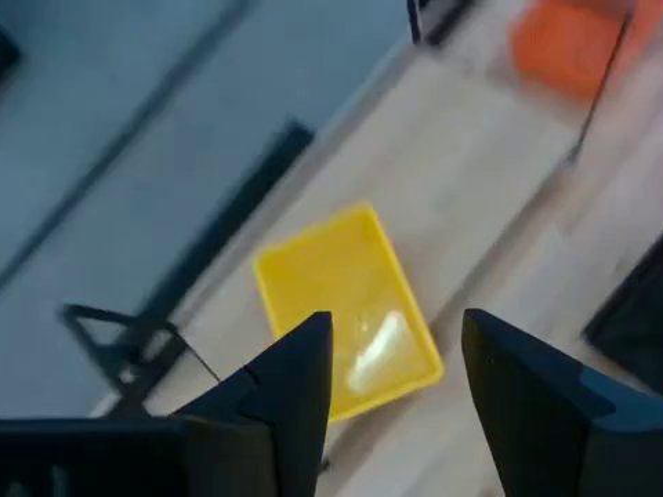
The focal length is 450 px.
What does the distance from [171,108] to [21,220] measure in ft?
2.579

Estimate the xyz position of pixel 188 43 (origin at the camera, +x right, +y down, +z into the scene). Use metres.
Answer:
(-0.612, -0.882, 1.956)

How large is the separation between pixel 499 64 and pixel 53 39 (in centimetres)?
248.2

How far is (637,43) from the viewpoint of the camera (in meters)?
0.456

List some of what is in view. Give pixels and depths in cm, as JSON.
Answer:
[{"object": "yellow basket", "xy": [346, 325], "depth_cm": 38.1}]

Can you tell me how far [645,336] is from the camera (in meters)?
0.374

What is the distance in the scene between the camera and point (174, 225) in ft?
5.423

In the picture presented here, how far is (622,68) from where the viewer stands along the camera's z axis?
46.0 centimetres

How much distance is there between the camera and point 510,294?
0.423 m

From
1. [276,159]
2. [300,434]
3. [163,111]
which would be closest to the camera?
[300,434]

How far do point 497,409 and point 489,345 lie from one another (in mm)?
12

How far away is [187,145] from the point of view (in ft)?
5.792

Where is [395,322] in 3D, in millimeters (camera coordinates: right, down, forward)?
(54, 61, 367)

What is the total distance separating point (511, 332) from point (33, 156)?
2.388m

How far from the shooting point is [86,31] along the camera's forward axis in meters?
2.204

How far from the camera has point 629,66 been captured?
1.503 ft

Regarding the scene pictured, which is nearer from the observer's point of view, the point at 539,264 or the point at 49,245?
the point at 539,264

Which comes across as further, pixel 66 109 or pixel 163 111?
pixel 66 109
